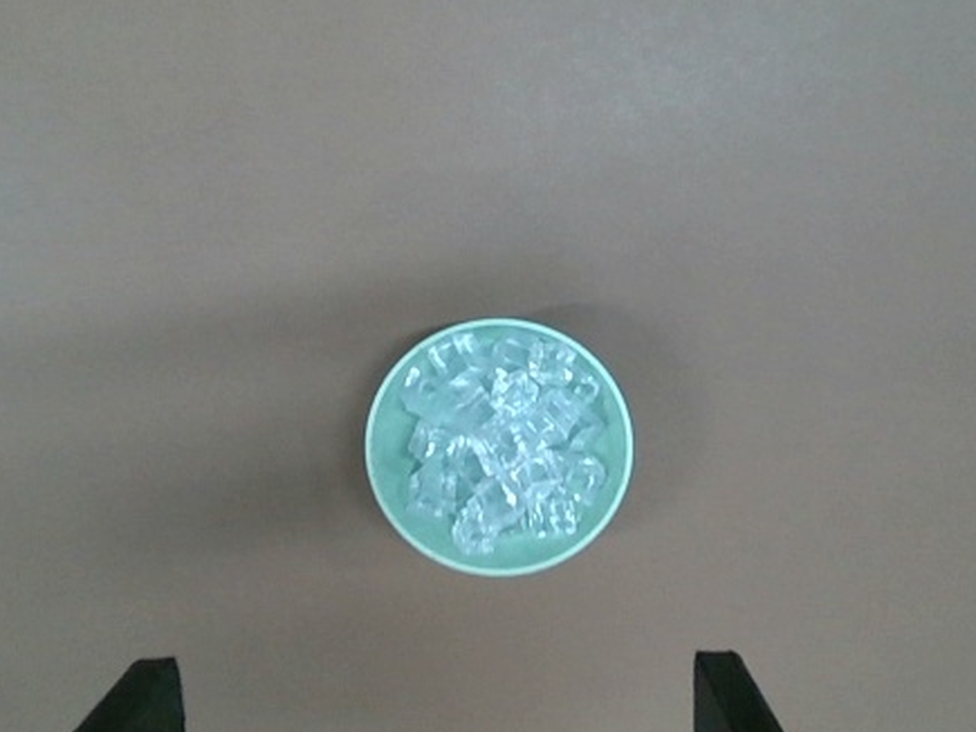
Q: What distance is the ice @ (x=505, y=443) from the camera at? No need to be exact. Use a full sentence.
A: The ice @ (x=505, y=443) appears at a camera distance of 0.45 m.
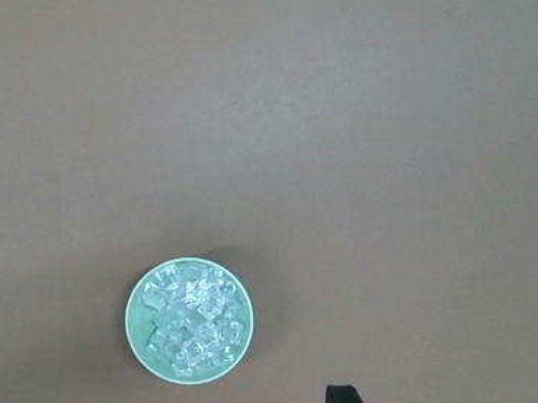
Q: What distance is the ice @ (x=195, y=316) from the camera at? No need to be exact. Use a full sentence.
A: The ice @ (x=195, y=316) appears at a camera distance of 0.60 m.
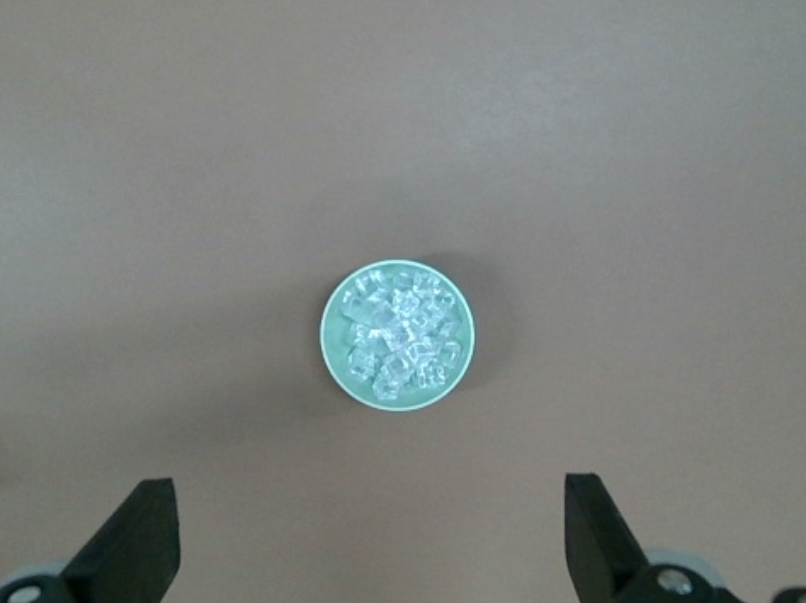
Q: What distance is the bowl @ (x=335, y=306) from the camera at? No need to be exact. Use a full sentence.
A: The bowl @ (x=335, y=306) appears at a camera distance of 0.58 m.
